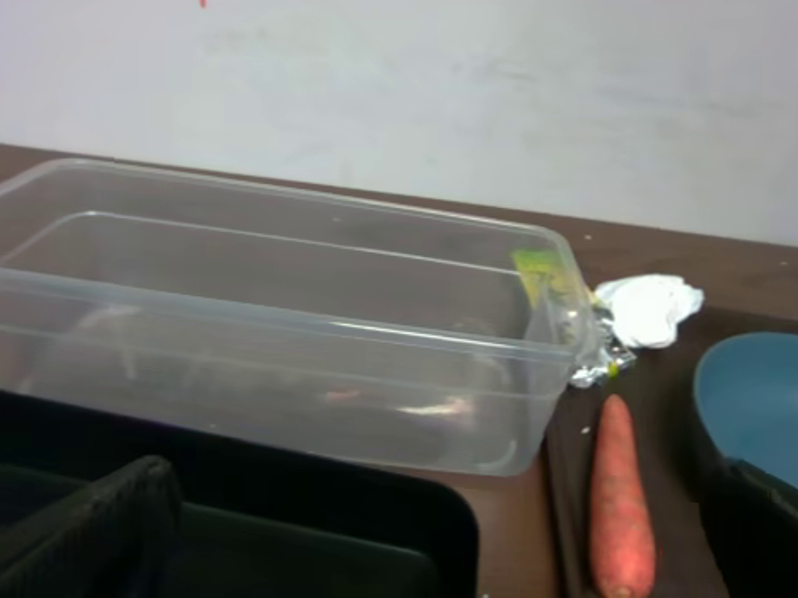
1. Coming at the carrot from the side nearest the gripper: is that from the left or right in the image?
Left
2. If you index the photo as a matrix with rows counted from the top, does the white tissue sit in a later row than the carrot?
No
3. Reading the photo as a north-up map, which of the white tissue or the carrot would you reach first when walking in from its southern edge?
The carrot
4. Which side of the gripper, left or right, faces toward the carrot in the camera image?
Right
